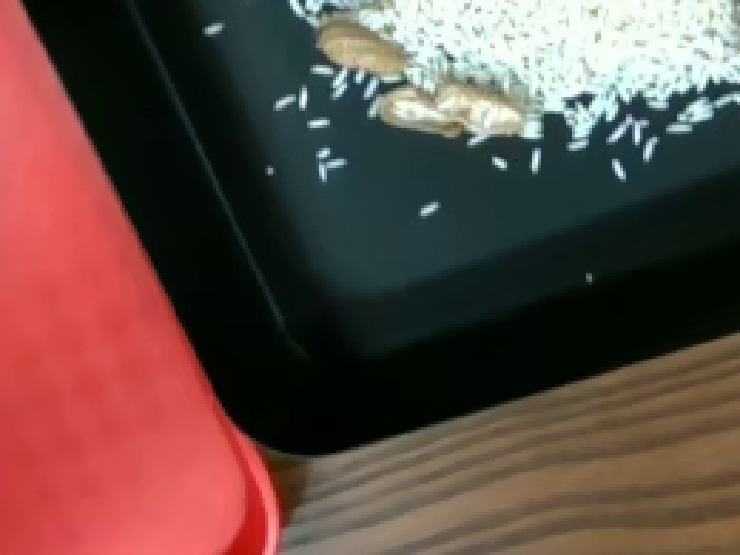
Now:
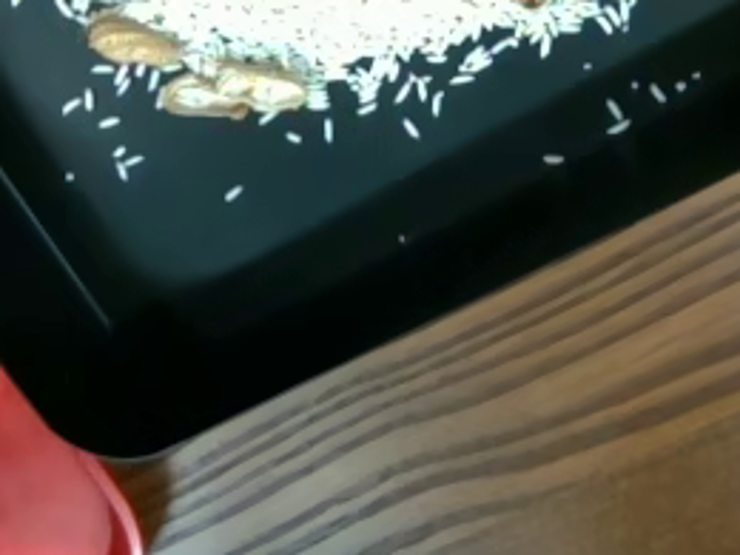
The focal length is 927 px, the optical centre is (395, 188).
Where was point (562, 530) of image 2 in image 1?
out of view
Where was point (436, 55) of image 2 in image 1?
[658, 101]
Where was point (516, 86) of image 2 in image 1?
[733, 142]
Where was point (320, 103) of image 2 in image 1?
[532, 133]
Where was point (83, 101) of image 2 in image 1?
[298, 99]
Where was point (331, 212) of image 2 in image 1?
[522, 241]
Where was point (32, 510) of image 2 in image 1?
[169, 490]
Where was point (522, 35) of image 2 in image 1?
out of view
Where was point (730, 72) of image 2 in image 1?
out of view
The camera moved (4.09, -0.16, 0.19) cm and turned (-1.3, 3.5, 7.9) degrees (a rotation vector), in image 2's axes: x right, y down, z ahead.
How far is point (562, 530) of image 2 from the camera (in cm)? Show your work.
In image 1: out of view, so can't triangulate
Depth ≈ 30.6 cm
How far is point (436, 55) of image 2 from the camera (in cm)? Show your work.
In image 1: (658, 101)
Lens distortion: small
Corrected for the turn = (658, 101) rotated by (1.3, -3.5, -7.9) degrees = (583, 50)
Shift in x = 583 - 436 = 147 px
Pixels from centre = 583 - 395 = 188 px
Depth = (focal length · move right - pixels from centre · move ahead) / shift = (927 · 4.09 - 188 · 0.19) / 147 = (3791.43 - 35.72) / 147 = 3755.71 / 147 = 25.5 cm
